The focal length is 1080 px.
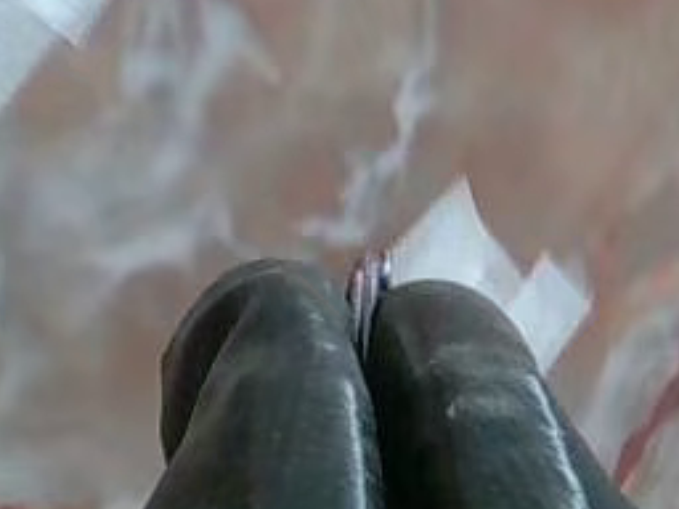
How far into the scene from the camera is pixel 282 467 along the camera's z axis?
6.2 cm

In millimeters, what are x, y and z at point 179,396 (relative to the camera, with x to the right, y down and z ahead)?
(-13, 11, 86)

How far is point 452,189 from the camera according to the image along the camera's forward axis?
0.345 m

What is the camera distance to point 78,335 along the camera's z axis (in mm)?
295

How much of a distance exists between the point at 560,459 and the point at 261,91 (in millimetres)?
238

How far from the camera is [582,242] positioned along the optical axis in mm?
387

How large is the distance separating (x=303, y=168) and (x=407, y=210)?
0.139ft

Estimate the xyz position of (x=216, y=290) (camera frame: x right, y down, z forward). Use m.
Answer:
(-0.011, 0.003, 0.093)

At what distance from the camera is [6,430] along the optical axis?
0.967 feet

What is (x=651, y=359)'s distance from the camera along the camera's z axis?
43.3cm

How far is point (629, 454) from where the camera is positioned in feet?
1.475

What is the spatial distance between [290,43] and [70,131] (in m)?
0.066

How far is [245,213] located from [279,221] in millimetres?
12

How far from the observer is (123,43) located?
0.269 m

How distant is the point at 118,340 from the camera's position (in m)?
0.302

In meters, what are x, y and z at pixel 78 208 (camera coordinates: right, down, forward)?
(-0.070, -0.013, 0.280)
